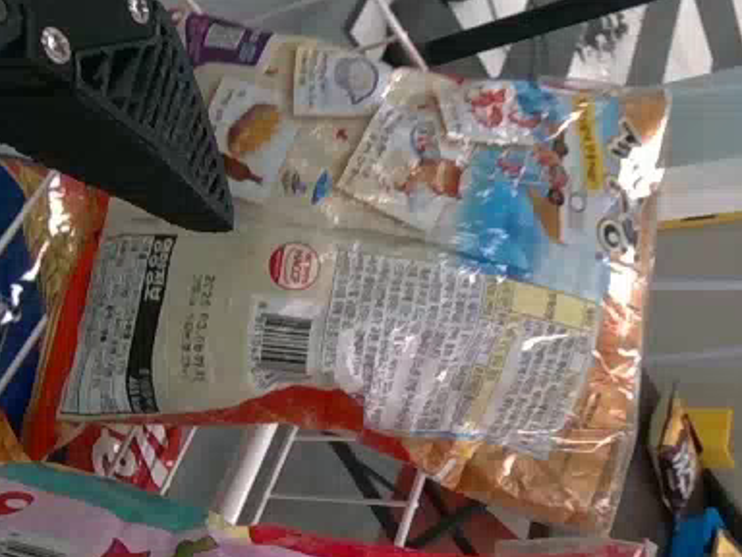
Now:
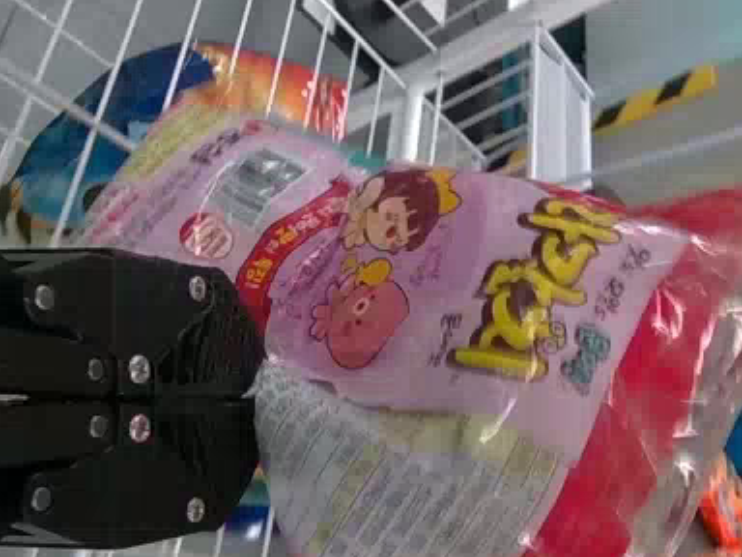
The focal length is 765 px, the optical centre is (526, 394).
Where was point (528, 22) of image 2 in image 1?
hidden
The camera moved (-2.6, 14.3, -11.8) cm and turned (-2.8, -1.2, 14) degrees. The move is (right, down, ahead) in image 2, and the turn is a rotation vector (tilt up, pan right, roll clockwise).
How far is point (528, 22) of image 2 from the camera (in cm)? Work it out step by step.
In image 1: hidden, so can't triangulate
Estimated depth ≈ 46.1 cm
